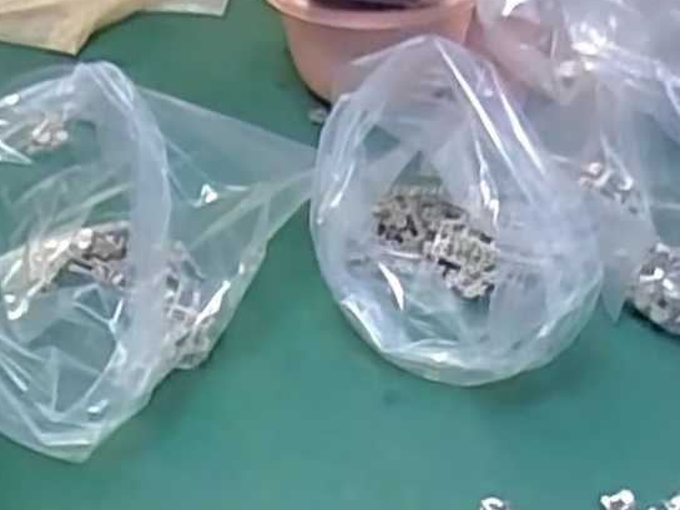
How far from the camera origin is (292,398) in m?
0.488

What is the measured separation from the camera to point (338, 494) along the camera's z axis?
1.437 feet

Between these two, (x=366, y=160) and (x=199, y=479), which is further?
(x=366, y=160)

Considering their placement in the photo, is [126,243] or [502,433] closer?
[502,433]

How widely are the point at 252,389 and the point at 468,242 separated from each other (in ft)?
0.485

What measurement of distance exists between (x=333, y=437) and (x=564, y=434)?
4.19 inches

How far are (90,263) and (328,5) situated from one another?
8.41 inches

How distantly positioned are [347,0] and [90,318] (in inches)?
9.68

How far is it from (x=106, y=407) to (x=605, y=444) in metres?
0.225

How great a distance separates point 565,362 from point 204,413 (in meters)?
0.181

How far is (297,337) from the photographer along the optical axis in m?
0.519

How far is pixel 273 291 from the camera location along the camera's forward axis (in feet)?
1.773

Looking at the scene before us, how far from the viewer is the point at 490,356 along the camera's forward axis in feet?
1.506

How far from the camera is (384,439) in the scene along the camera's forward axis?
46.2 centimetres

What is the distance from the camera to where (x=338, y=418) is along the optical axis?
18.68 inches

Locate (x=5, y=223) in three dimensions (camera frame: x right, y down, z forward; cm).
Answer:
(-15.4, -1.4, 45.6)

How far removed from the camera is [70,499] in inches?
17.63

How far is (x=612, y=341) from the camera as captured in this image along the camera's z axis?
0.507 meters

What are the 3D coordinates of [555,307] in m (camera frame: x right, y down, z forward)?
(0.096, 0.023, 0.441)

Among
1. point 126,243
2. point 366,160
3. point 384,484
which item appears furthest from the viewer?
point 126,243

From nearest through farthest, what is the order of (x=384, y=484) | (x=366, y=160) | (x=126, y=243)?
(x=384, y=484), (x=366, y=160), (x=126, y=243)

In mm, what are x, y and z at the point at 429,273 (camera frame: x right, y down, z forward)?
(50, 10, 550)

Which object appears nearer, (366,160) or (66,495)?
(66,495)
